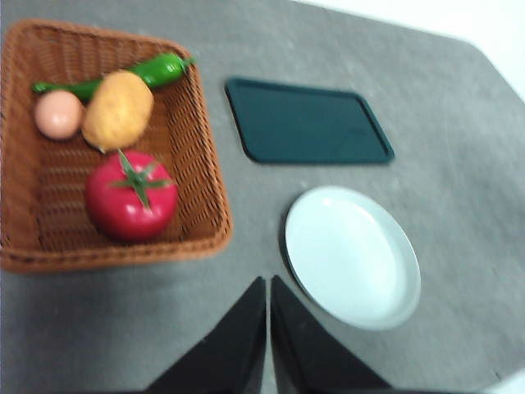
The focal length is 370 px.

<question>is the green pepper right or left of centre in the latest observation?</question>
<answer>left</answer>
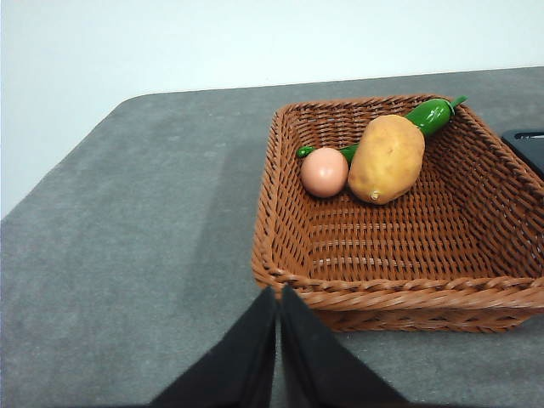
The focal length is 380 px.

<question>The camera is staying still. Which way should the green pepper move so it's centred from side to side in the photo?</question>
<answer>left</answer>
